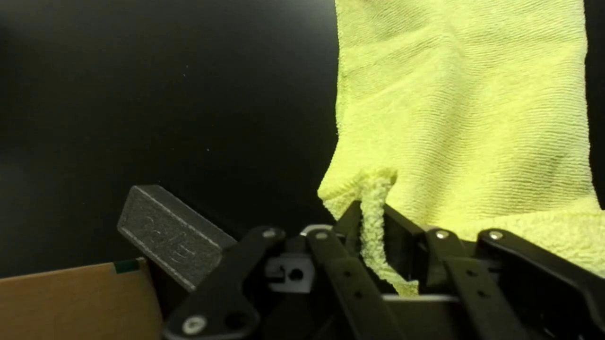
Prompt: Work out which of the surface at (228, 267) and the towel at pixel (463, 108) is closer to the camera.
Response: surface at (228, 267)

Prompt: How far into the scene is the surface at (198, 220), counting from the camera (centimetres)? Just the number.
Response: 30

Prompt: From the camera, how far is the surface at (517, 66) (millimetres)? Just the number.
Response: 220

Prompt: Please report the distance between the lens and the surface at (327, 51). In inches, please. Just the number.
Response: 11

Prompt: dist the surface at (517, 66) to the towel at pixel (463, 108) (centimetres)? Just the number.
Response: 4

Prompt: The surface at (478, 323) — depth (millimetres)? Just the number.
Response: 79

